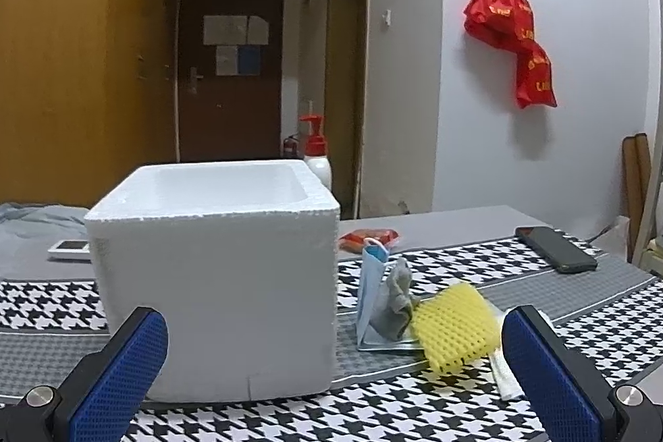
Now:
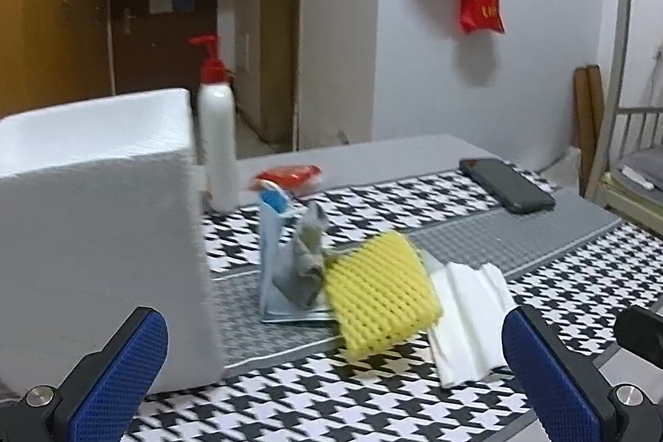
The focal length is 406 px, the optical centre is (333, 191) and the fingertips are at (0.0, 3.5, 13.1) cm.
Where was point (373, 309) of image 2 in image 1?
[451, 338]
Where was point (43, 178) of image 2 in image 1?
[225, 221]
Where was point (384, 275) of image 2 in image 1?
[459, 313]
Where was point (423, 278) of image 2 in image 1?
[489, 316]
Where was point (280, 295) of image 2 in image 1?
[372, 330]
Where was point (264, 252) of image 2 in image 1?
[363, 295]
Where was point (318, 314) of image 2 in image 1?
[405, 345]
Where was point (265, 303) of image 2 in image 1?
[362, 336]
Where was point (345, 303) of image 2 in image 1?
[429, 334]
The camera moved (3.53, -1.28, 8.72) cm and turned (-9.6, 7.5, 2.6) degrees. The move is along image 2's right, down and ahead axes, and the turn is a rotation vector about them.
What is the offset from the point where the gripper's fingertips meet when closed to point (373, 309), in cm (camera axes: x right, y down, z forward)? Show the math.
In image 1: (451, 338)
Lens distortion: too large to triangulate
Estimated depth ~ 26.8 cm
Right of the camera ~ 2.7 cm
Down from the camera ~ 8.1 cm
From the fingertips = (right, down, depth) - fingertips = (2.7, 8.1, 26.8) - (0.0, 3.5, 13.1) = (2.7, 4.6, 13.7) cm
Between the fingers? no
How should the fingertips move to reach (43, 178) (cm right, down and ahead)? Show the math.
In image 1: (225, 221)
Lens distortion: too large to triangulate
Estimated depth ~ 15.3 cm
Right of the camera ~ -13.5 cm
Down from the camera ~ -0.6 cm
From the fingertips = (right, down, depth) - fingertips = (-13.5, -0.6, 15.3) - (0.0, 3.5, 13.1) = (-13.5, -4.1, 2.2) cm
Between the fingers? no
